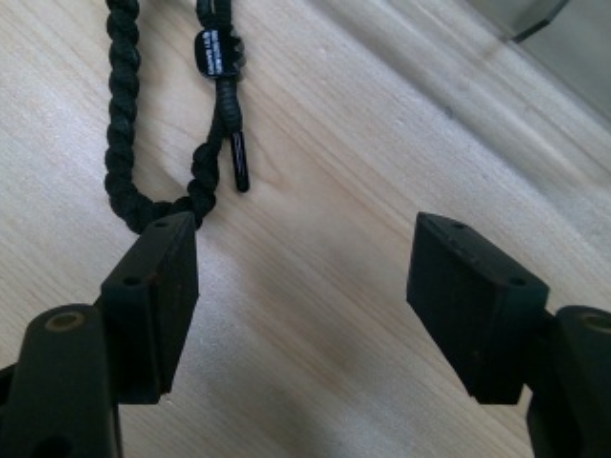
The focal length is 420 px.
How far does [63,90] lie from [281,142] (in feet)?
0.231

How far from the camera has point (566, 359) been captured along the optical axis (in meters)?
0.064

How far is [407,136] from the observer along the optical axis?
0.420ft

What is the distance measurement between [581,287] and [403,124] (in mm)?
75

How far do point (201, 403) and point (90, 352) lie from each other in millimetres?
91

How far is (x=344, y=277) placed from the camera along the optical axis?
13.3 centimetres

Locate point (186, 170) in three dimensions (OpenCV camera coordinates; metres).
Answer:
(-0.038, -0.018, 0.128)

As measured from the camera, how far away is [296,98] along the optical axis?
12.6 centimetres

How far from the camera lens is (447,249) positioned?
3.30 inches

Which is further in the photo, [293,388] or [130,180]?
[293,388]

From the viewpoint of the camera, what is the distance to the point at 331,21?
12.3 centimetres

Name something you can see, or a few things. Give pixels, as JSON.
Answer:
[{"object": "cord", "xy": [123, 123]}]

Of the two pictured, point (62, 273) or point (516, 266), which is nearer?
point (516, 266)

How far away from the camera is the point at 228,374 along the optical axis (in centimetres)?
13.7

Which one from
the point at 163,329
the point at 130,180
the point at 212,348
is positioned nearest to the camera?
the point at 163,329

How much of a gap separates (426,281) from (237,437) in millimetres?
91

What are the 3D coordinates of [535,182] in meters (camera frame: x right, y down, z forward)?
(0.069, -0.014, 0.131)

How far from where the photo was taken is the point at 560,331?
6.8 centimetres
